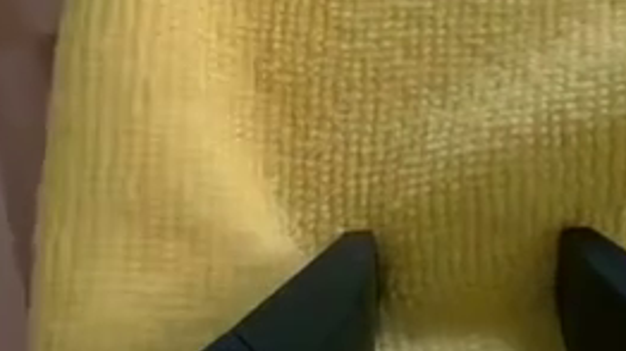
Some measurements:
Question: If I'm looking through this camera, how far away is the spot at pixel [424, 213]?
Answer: 0.103 m or so.

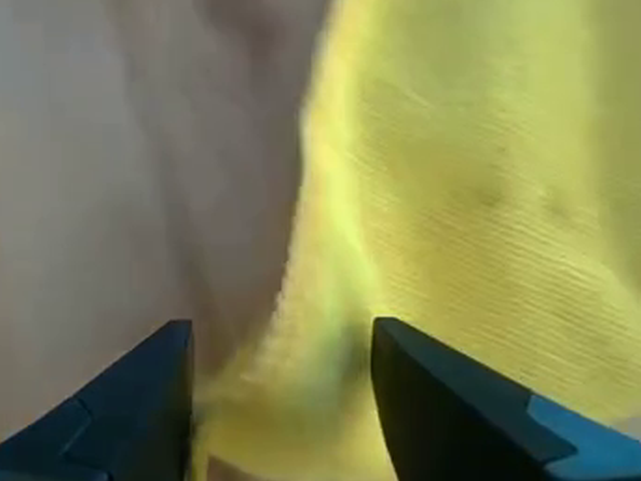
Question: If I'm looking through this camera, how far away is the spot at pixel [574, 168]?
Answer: 0.145 m or so.

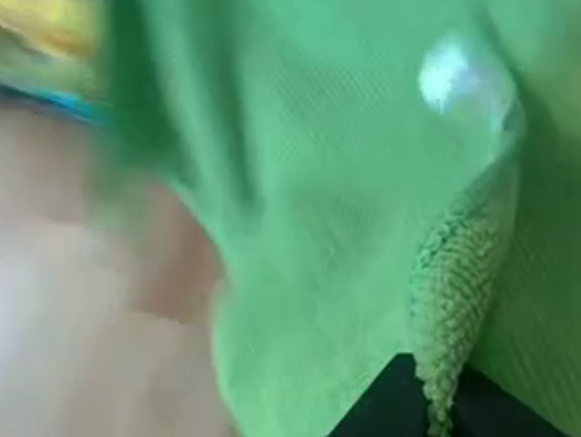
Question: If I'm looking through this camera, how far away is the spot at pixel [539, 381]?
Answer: 0.115 m or so.

